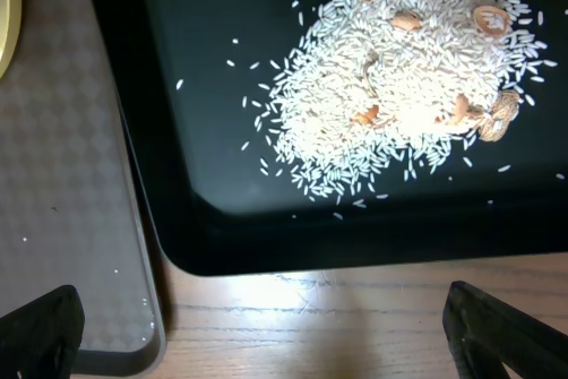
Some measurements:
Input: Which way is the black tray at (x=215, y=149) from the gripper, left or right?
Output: left
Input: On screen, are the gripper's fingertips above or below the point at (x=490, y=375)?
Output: above
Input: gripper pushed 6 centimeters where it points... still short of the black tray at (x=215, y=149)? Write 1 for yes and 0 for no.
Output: 1
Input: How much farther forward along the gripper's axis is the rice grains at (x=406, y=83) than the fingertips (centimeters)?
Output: 13
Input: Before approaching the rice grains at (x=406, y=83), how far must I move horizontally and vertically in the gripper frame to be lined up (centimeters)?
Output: right: 8, up: 4
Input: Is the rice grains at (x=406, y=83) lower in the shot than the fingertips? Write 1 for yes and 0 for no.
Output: 0
